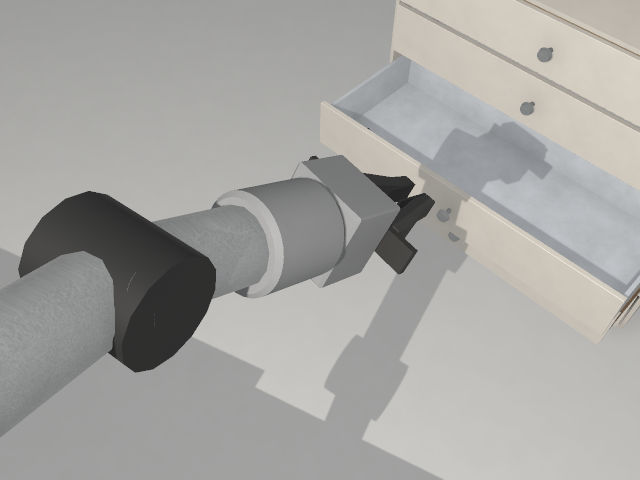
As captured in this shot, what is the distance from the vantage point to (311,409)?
4.765ft

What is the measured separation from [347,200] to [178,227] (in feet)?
0.344

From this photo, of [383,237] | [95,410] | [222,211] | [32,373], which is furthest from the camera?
[95,410]

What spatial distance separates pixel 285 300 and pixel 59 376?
1.391 metres

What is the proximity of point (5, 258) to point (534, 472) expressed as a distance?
1341 mm

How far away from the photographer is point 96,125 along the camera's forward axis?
198.8 centimetres

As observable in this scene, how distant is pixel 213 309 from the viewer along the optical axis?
63.16 inches

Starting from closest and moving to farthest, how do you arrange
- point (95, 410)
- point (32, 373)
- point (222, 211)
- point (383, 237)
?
point (32, 373) < point (222, 211) < point (383, 237) < point (95, 410)

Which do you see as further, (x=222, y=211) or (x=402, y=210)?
(x=402, y=210)

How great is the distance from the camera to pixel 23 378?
0.716 feet

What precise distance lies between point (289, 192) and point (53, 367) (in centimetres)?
15.5

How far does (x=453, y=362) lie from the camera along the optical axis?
152.4cm

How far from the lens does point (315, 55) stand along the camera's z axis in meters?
2.199

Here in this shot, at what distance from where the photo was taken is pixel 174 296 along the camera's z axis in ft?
0.898

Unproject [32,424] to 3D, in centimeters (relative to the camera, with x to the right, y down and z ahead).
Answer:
(-61.1, 39.2, 142.7)

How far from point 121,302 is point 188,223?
2.37 inches

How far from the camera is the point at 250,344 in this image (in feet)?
5.077

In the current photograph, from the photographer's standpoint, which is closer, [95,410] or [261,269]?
[261,269]

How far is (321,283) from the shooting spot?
1.265ft

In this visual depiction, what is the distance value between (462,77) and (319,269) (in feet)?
3.948

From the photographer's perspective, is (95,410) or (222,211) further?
(95,410)

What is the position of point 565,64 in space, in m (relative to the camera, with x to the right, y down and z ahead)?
(0.460, -0.329, 1.258)

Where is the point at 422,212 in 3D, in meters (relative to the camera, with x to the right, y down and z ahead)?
(0.067, -0.018, 0.440)
